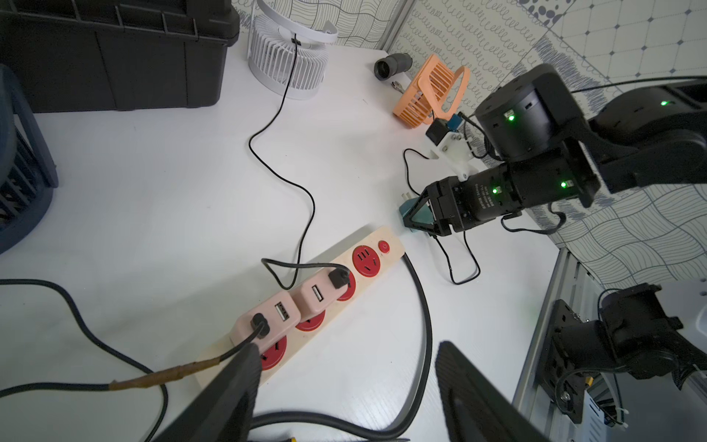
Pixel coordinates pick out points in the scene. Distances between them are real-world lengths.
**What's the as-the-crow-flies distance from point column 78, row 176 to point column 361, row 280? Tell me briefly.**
Around 27.9 centimeters, point to point.

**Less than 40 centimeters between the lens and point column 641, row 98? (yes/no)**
Yes

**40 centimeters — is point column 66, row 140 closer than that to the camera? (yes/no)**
Yes

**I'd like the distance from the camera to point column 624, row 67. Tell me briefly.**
About 43.7 centimeters from the camera.

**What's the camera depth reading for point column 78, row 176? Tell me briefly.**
22.3 centimeters, roughly.

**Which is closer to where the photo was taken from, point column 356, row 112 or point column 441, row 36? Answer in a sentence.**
Point column 356, row 112 is in front.

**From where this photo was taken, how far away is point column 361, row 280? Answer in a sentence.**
It's 26.7 centimeters away.

